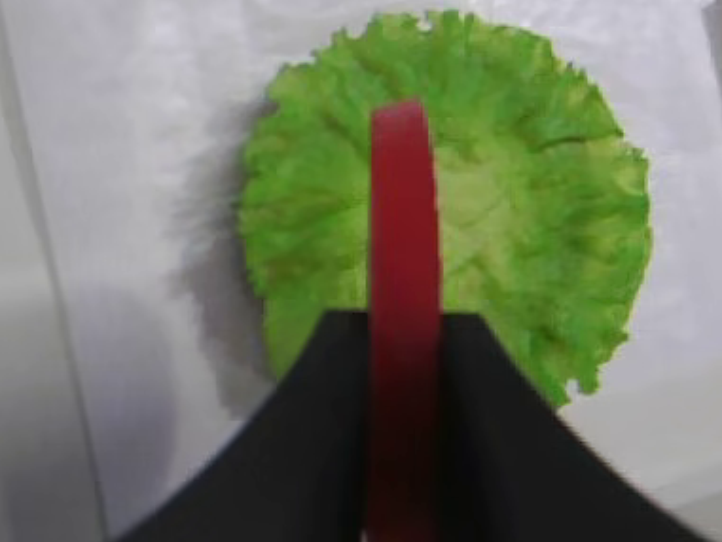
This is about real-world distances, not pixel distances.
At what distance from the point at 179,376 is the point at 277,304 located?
36mm

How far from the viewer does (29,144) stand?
24.2 centimetres

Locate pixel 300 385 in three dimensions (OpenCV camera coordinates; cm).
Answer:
(-0.6, 1.2, 9.8)

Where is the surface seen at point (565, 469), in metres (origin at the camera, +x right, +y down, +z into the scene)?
(0.018, 0.017, 0.082)

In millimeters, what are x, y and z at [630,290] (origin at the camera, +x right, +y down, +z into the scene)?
(75, 5, 257)

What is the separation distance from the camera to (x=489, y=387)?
9.6 centimetres

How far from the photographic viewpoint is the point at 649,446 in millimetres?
284

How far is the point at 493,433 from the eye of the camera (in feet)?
0.288

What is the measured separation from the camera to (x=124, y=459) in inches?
9.81

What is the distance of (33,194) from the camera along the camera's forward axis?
24.3 centimetres

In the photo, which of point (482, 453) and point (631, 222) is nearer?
point (482, 453)

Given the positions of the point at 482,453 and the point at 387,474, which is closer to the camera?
the point at 482,453

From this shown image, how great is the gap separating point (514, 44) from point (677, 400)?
121mm

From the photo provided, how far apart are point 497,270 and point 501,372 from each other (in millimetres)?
152

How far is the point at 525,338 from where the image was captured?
0.253 meters

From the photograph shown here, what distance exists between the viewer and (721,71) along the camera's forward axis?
0.933 ft

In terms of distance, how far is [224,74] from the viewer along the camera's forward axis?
0.826 ft

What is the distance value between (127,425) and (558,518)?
0.630ft

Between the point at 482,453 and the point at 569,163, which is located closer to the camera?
the point at 482,453

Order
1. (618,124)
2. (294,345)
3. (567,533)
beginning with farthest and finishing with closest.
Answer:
1. (618,124)
2. (294,345)
3. (567,533)

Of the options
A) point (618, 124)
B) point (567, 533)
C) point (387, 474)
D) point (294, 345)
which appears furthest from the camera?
point (618, 124)

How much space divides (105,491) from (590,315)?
0.135m

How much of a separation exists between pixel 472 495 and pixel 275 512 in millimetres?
19
